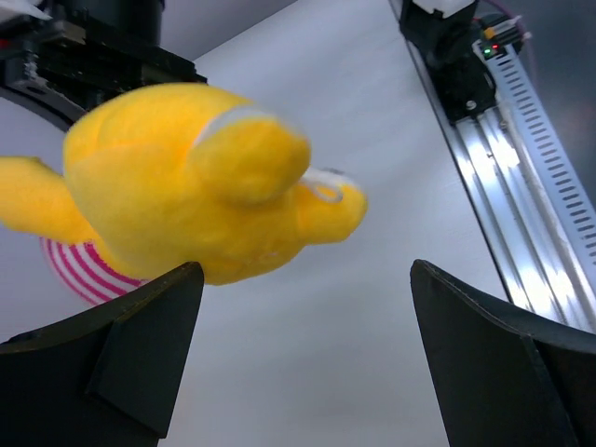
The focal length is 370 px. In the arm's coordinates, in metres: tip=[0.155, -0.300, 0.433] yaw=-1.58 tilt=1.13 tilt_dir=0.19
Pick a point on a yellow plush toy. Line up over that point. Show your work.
Yellow plush toy: at (182, 174)
Where the gripper would land: (425, 293)
Error right in the picture ≈ -0.026 m
Error up in the picture ≈ 0.031 m
Picture right, in the arm's axes = (cos(yaw), sin(yaw)) = (cos(-1.58), sin(-1.58)) = (-0.009, -1.000)
Picture up, in the arm's axes = (-sin(yaw), cos(yaw)) = (1.000, -0.009)
Move = error right * picture right + error up * picture up = -0.026 * (-0.009, -1.000) + 0.031 * (1.000, -0.009) = (0.031, 0.026) m
Goal = tip + move = (0.155, -0.300) + (0.031, 0.026) = (0.186, -0.274) m
Distance to move = sqrt(0.031^2 + 0.026^2) = 0.040 m
Lined up before moving (within 0.02 m)? 0.040 >= 0.02, so no
